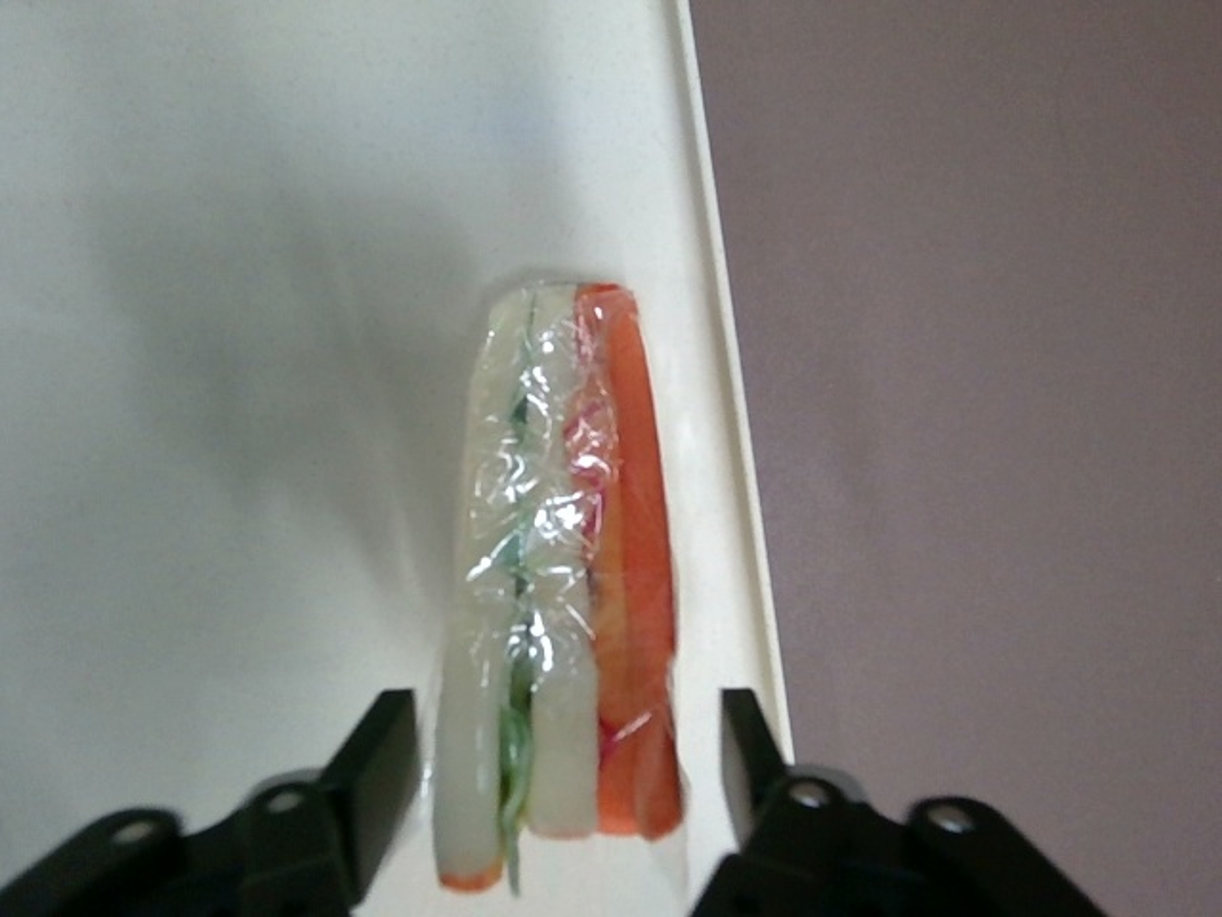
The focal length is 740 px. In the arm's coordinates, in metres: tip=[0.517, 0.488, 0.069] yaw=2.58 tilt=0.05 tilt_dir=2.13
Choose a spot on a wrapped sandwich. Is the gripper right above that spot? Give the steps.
Wrapped sandwich: at (564, 591)
Where the gripper would land: (573, 712)
Offset right in the picture: about -0.001 m
Offset up in the picture: about 0.026 m
Picture right, in the arm's axes = (cos(yaw), sin(yaw)) = (cos(2.58), sin(2.58)) = (-0.846, 0.533)
Picture up, in the arm's axes = (-sin(yaw), cos(yaw)) = (-0.533, -0.846)
Move = offset right * picture right + offset up * picture up = -0.001 * (-0.846, 0.533) + 0.026 * (-0.533, -0.846) = (-0.013, -0.023) m
Goal = tip + move = (0.517, 0.488) + (-0.013, -0.023) = (0.504, 0.465) m
Distance to move = sqrt((-0.013)^2 + (-0.023)^2) = 0.026 m
Lined up (within 0.02 m)? 0.026 >= 0.02, so no
